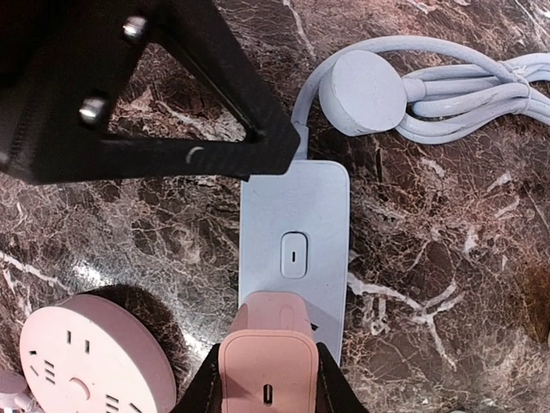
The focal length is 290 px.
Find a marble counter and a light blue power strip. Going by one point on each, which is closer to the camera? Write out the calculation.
Marble counter: pixel (446, 284), depth ≈ 13.6 cm
Light blue power strip: pixel (296, 206), depth ≈ 11.4 cm
Comparison: 11.4 < 13.6
Closer: light blue power strip
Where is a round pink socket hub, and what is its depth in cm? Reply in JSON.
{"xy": [86, 365], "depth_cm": 11.8}
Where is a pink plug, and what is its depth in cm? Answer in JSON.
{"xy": [269, 349], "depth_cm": 7.2}
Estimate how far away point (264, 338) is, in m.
0.07
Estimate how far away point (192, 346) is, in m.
0.14
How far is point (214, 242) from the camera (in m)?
0.14
